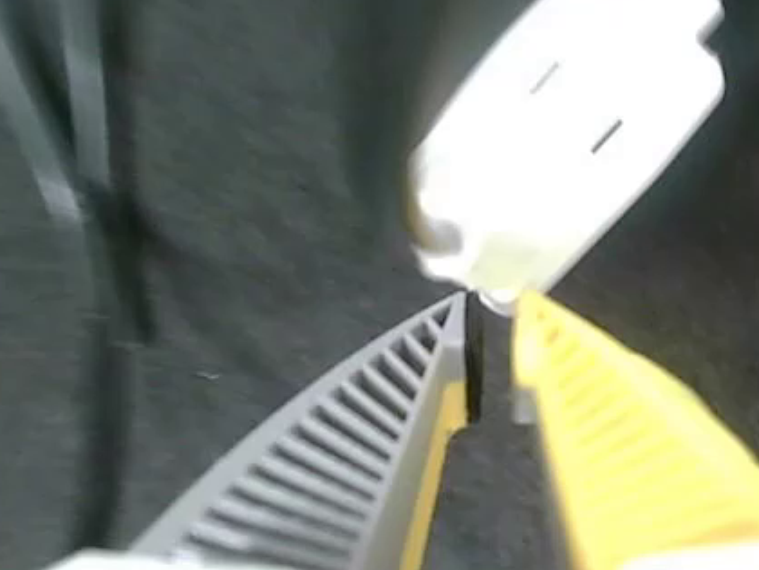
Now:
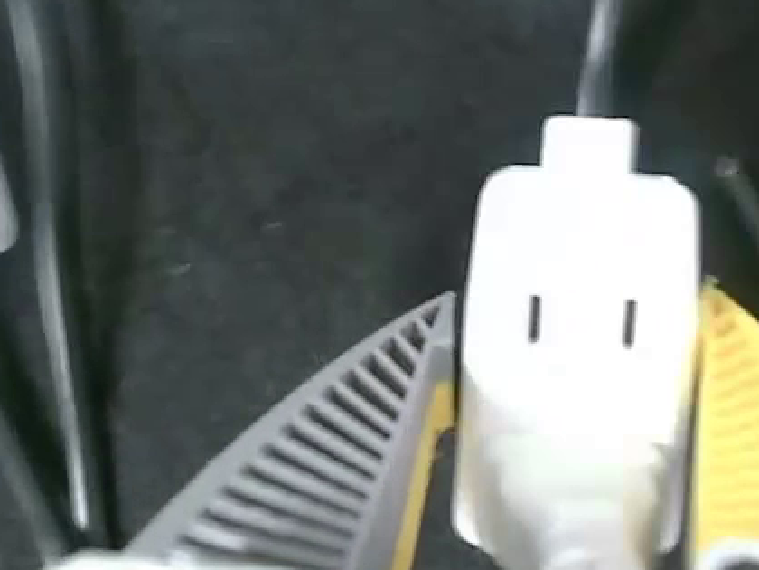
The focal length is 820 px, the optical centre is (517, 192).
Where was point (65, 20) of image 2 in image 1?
out of view
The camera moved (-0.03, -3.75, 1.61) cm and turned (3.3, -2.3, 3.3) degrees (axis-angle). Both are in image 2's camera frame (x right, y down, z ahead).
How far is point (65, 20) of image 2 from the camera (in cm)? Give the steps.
In image 1: out of view, so can't triangulate
Depth by eye ≈ 12.7 cm
